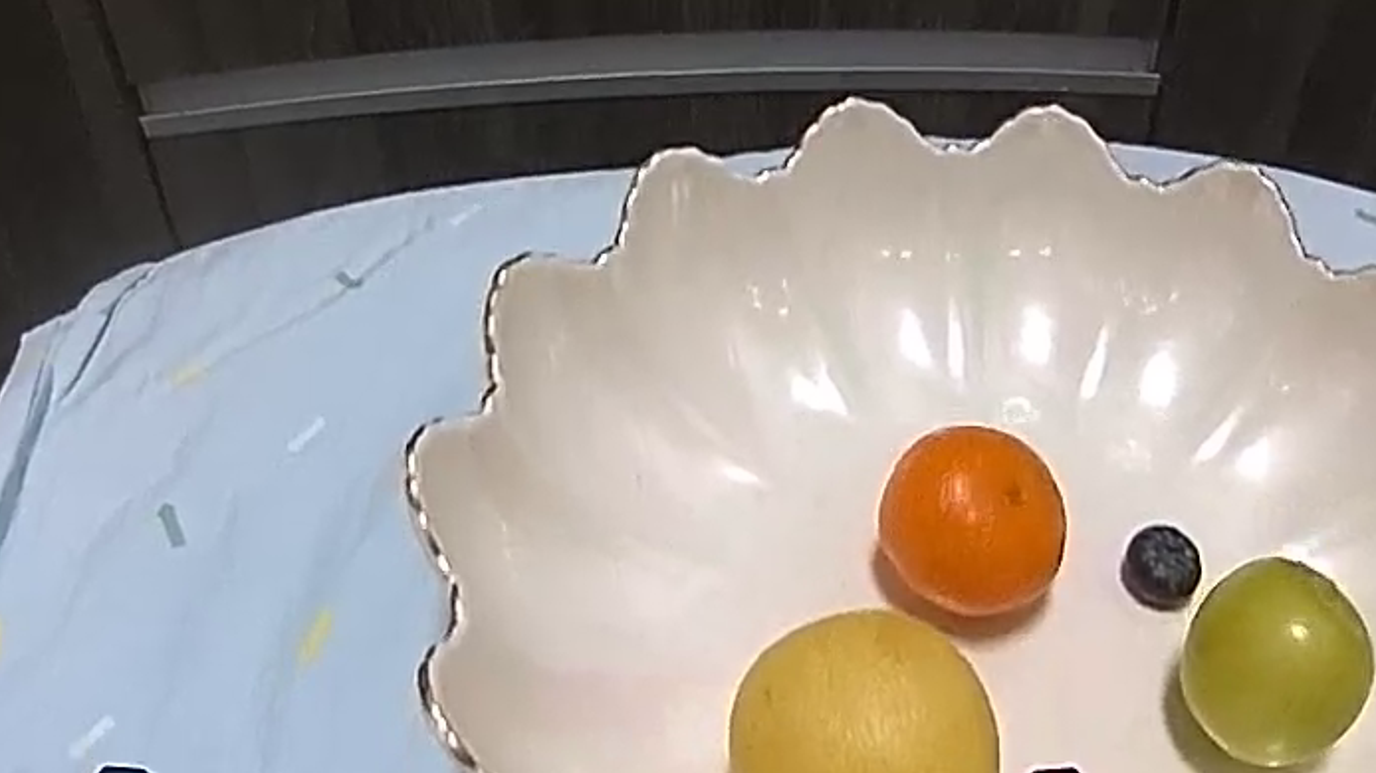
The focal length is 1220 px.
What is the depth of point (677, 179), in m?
0.328
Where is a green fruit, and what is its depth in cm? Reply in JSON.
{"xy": [1277, 655], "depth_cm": 23.9}
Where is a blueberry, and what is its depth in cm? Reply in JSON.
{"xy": [1156, 565], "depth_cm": 28.4}
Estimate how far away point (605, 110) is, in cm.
63.6
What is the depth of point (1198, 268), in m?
0.319
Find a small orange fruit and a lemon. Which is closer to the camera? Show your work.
Small orange fruit: pixel (970, 520), depth ≈ 27.1 cm
Lemon: pixel (859, 718), depth ≈ 22.2 cm
Depths: 22.2 < 27.1
Closer to the camera: lemon
